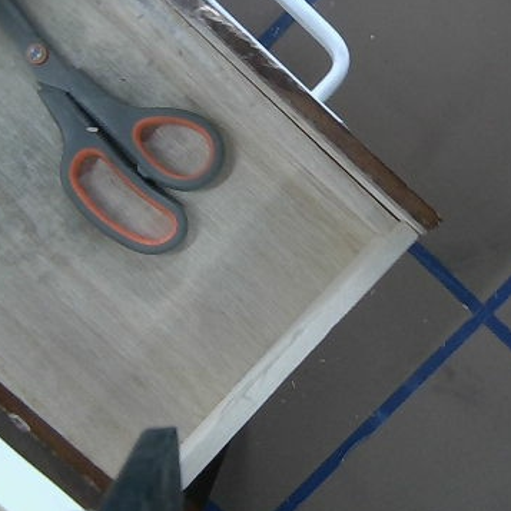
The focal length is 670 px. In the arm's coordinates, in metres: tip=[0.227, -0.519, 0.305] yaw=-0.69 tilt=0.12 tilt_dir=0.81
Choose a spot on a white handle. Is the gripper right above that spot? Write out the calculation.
White handle: pixel (294, 5)
Going straight down, the gripper lands at: (345, 286)
Offset right in the image: about -0.026 m
Offset up in the image: about 0.156 m
Image right, in the arm's axes = (cos(yaw), sin(yaw)) = (cos(-0.69), sin(-0.69)) = (0.771, -0.637)
Image up, in the arm's axes = (-sin(yaw), cos(yaw)) = (0.637, 0.771)
Move = offset right * image right + offset up * image up = -0.026 * (0.771, -0.637) + 0.156 * (0.637, 0.771) = (0.079, 0.137) m
New position = tip + move = (0.227, -0.519) + (0.079, 0.137) = (0.306, -0.382) m
Distance to move = sqrt(0.079^2 + 0.137^2) = 0.158 m
Lined up (within 0.02 m)? 0.158 >= 0.02, so no
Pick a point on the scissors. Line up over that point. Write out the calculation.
Scissors: pixel (126, 151)
Going straight down, the gripper lands at: (345, 286)
Offset right in the image: about -0.112 m
Offset up in the image: about 0.087 m
Image right, in the arm's axes = (cos(yaw), sin(yaw)) = (cos(-0.69), sin(-0.69)) = (0.771, -0.637)
Image up, in the arm's axes = (-sin(yaw), cos(yaw)) = (0.637, 0.771)
Move = offset right * image right + offset up * image up = -0.112 * (0.771, -0.637) + 0.087 * (0.637, 0.771) = (-0.031, 0.138) m
New position = tip + move = (0.227, -0.519) + (-0.031, 0.138) = (0.196, -0.381) m
Distance to move = sqrt((-0.031)^2 + 0.138^2) = 0.141 m
Lined up before the move (within 0.02 m)? 0.141 >= 0.02, so no
